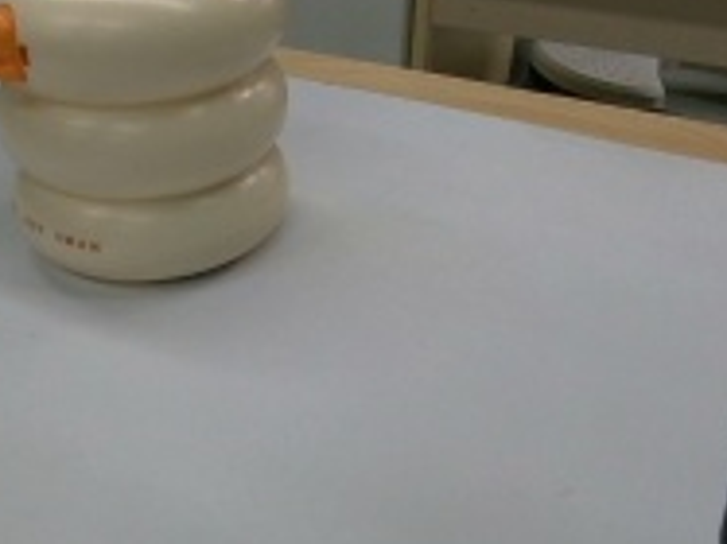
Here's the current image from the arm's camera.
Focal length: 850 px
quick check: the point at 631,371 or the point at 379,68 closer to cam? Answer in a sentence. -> Between the point at 631,371 and the point at 379,68, the one closer to the camera is the point at 631,371.
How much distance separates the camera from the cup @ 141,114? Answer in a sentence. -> Looking through the camera, the cup @ 141,114 is about 10 inches away.
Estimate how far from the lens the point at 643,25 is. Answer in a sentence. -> The estimated depth of the point at 643,25 from the camera is 55 inches.
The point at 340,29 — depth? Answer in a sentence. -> The z-distance from the camera to the point at 340,29 is 62 inches.
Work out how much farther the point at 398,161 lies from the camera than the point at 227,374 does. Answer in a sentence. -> The front-to-back separation from the point at 227,374 back to the point at 398,161 is 5 inches.
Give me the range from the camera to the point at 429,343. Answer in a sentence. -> Measured from the camera, the point at 429,343 is 11 inches away.
